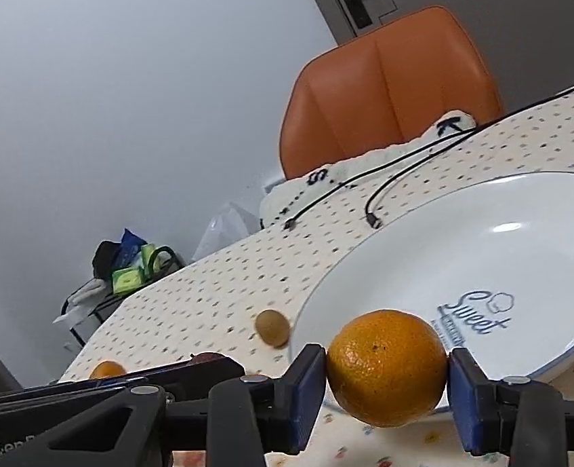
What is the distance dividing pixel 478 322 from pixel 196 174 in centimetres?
181.9

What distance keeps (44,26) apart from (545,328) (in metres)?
2.214

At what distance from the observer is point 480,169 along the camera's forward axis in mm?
451

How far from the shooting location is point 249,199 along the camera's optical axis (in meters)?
1.999

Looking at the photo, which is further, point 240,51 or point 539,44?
point 240,51

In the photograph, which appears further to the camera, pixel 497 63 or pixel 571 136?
pixel 497 63

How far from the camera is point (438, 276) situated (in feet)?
1.052

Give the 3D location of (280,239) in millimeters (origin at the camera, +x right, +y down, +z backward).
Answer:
(-8, 7, -595)

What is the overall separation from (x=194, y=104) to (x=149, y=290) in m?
1.303

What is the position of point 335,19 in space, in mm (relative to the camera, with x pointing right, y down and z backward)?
(144, -740, -1645)

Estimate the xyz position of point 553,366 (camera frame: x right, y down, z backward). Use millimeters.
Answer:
(96, 50, -162)

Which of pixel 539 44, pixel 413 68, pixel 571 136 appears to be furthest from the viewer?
pixel 539 44

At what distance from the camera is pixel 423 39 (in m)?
0.853

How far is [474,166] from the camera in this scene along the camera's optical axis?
1.561 ft

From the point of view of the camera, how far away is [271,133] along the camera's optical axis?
73.71 inches

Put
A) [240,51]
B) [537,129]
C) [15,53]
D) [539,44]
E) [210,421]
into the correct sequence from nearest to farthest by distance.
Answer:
1. [210,421]
2. [537,129]
3. [539,44]
4. [240,51]
5. [15,53]

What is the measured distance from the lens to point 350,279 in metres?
0.336

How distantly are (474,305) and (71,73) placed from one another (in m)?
2.063

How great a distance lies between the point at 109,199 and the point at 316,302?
198.6 cm

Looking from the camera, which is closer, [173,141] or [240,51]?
[240,51]

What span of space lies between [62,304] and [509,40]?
2368 millimetres

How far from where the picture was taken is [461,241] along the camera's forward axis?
12.84 inches

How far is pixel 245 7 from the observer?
1.696 m
